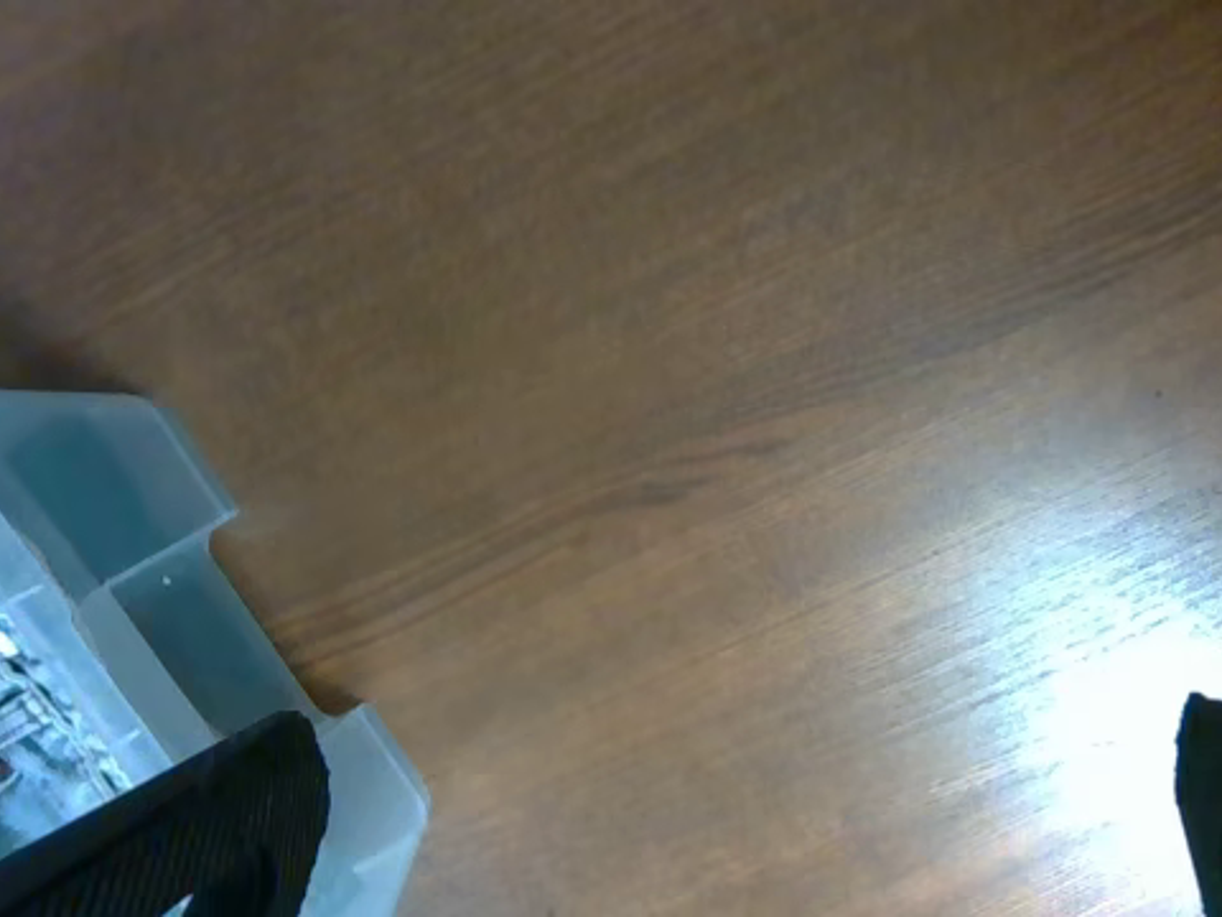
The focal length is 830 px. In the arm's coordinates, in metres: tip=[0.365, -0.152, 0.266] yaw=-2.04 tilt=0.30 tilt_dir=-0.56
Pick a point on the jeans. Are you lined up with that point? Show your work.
Jeans: at (14, 767)
Where the gripper would land: (701, 454)
Error right in the picture ≈ -0.236 m
Error up in the picture ≈ -0.097 m
Picture right, in the arm's axes = (cos(yaw), sin(yaw)) = (cos(-2.04), sin(-2.04)) = (-0.452, -0.892)
Picture up, in the arm's axes = (-sin(yaw), cos(yaw)) = (0.892, -0.452)
Move = error right * picture right + error up * picture up = -0.236 * (-0.452, -0.892) + (-0.097) * (0.892, -0.452) = (0.020, 0.254) m
Goal = tip + move = (0.365, -0.152) + (0.020, 0.254) = (0.385, 0.102) m
Length of the move = sqrt(0.020^2 + 0.254^2) = 0.255 m
Lined up (within 0.02 m)? 0.255 >= 0.02, so no
